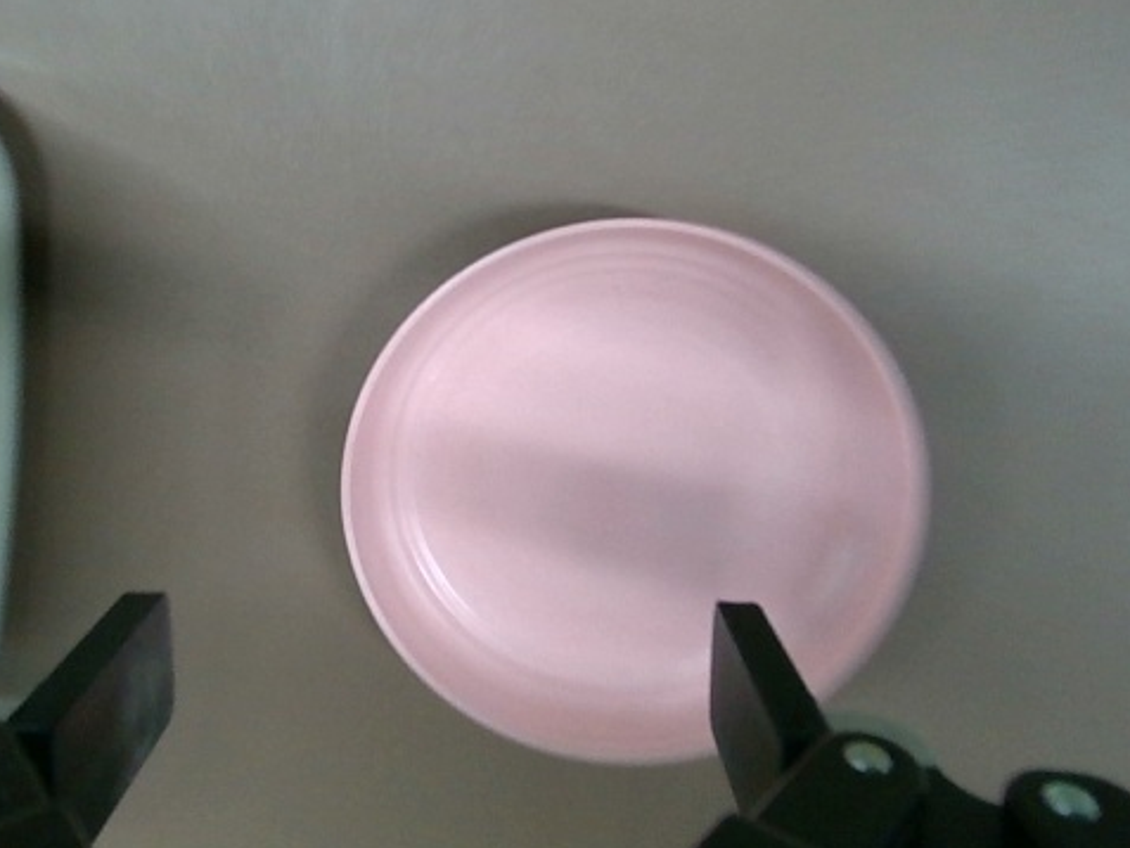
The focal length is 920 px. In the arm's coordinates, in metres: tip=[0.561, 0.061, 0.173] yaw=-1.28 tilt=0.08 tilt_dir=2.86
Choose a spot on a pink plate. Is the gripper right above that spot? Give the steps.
Pink plate: pixel (636, 482)
Where the gripper would land: (492, 402)
Gap right in the picture: about 0.052 m
Gap up in the picture: about -0.031 m
Picture right, in the arm's axes = (cos(yaw), sin(yaw)) = (cos(-1.28), sin(-1.28)) = (0.287, -0.958)
Picture up, in the arm's axes = (-sin(yaw), cos(yaw)) = (0.958, 0.287)
Move = gap right * picture right + gap up * picture up = 0.052 * (0.287, -0.958) + (-0.031) * (0.958, 0.287) = (-0.015, -0.059) m
Goal = tip + move = (0.561, 0.061) + (-0.015, -0.059) = (0.546, 0.002) m
Length of the move = sqrt((-0.015)^2 + (-0.059)^2) = 0.061 m
Lined up (within 0.02 m)? 0.061 >= 0.02, so no
